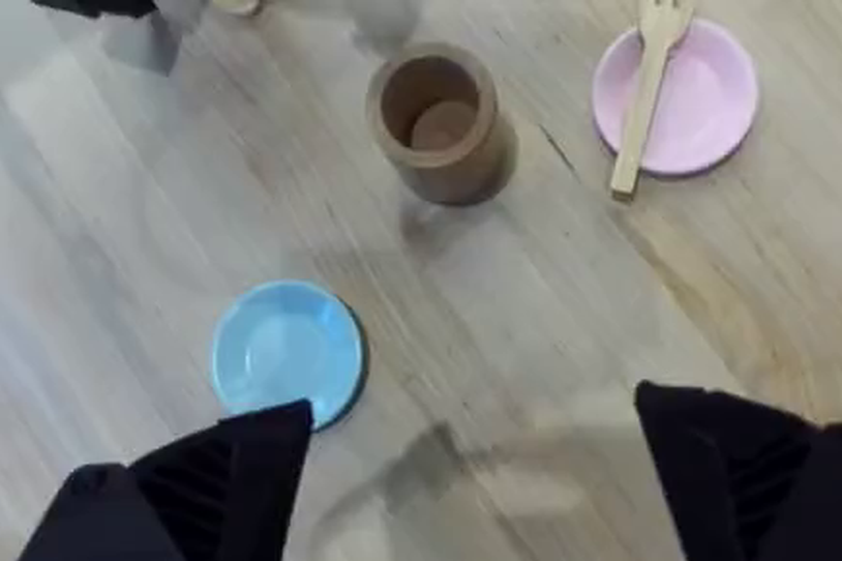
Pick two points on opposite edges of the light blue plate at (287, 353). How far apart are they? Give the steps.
Physical span ≈ 8.2 cm
Edge pixels: (214, 337), (366, 366)
Span in pixels = √((366 - 214)² + (366 - 337)²) = 155 px
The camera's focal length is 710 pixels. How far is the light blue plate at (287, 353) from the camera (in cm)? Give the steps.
Distance = focal length · physical span / span in pixels = 710 · 8.2 / 155 = 37.6 cm
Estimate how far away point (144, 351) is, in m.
0.377
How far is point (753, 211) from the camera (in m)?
0.347
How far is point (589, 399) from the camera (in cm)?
34.8
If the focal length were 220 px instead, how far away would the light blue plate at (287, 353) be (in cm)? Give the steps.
Distance = focal length · physical span / span in pixels = 220 · 8.2 / 155 = 11.6 cm
